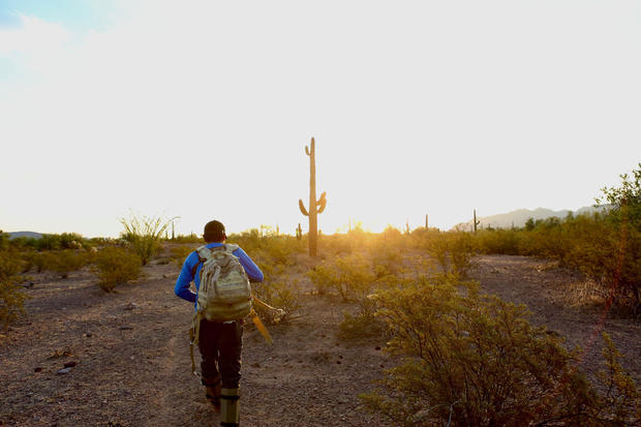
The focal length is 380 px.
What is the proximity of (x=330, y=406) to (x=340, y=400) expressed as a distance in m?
0.15

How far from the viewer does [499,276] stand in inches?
419

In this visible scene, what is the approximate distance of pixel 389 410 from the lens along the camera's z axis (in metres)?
2.94

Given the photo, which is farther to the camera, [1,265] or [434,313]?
[1,265]

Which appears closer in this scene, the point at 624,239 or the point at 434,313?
the point at 434,313

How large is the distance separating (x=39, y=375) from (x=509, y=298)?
8.20m

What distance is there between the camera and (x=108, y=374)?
4.87 m

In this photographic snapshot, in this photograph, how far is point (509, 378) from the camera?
2654 mm

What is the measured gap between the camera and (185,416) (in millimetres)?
3785

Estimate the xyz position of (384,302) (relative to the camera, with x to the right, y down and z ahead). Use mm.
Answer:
(545, 762, 3262)

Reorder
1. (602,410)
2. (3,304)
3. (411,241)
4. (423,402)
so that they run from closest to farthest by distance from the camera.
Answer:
(602,410), (423,402), (3,304), (411,241)

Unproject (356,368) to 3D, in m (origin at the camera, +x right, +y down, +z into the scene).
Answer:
(0.45, 1.94, 4.77)

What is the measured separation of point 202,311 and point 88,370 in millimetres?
3002

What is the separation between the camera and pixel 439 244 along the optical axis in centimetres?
1098

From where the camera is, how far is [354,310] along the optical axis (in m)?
7.25

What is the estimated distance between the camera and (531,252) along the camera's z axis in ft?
50.7

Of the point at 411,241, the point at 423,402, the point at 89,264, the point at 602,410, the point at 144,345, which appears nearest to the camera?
the point at 602,410

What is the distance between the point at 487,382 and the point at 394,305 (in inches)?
33.4

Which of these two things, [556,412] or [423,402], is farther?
[423,402]

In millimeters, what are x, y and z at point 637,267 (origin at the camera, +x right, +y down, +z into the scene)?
(5229, 887, 6277)

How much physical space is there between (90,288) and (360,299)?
7802mm

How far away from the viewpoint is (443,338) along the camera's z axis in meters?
2.93

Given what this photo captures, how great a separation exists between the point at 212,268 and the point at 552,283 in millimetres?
9116
